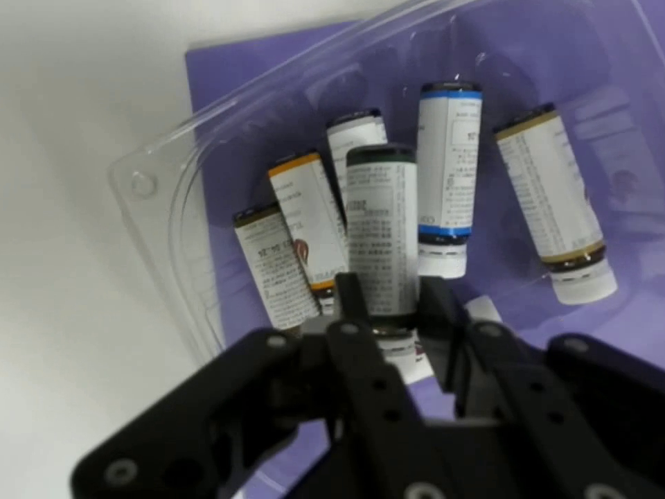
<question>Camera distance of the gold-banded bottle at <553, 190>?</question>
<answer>Roughly 20.0 cm</answer>
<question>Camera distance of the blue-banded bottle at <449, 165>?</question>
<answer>Roughly 20.4 cm</answer>
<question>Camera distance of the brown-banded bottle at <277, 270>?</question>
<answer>Roughly 22.1 cm</answer>
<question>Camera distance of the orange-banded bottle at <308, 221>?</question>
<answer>Roughly 21.4 cm</answer>
